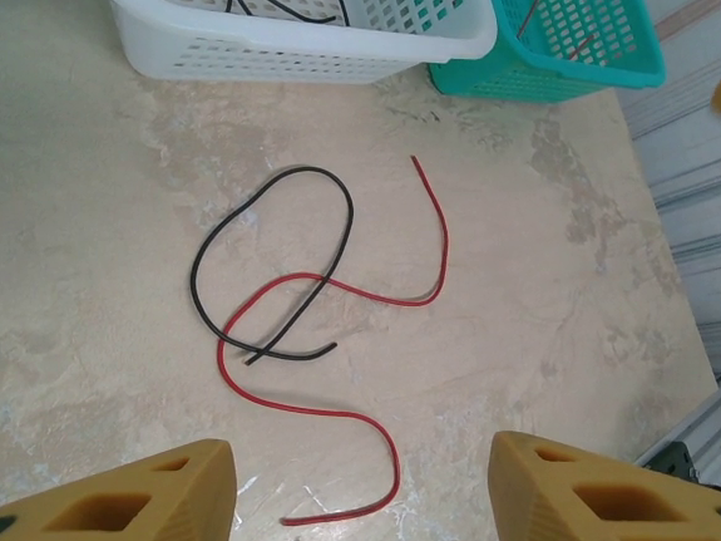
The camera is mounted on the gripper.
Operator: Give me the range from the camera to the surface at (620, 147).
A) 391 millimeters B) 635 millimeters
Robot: B
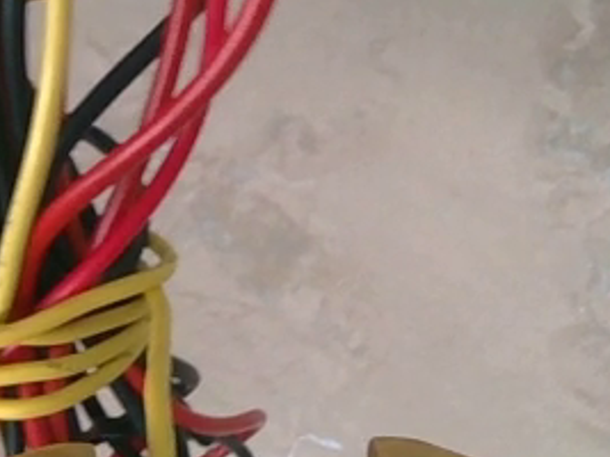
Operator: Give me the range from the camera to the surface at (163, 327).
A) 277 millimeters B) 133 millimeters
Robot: B
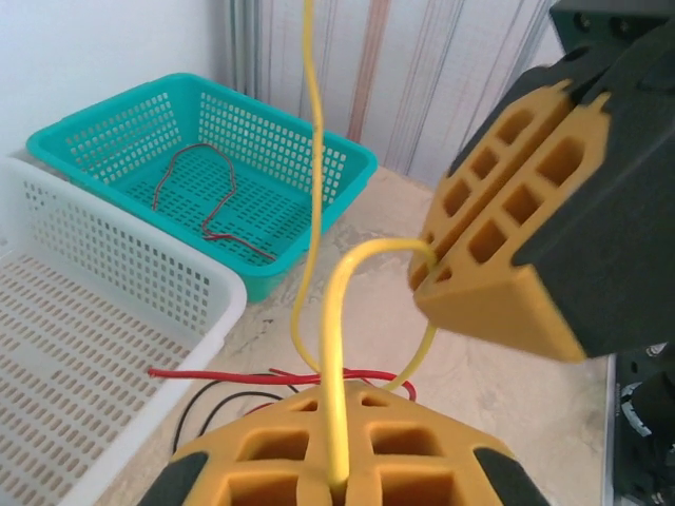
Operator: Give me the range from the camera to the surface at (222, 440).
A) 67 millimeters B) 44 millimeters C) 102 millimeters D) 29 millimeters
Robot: A
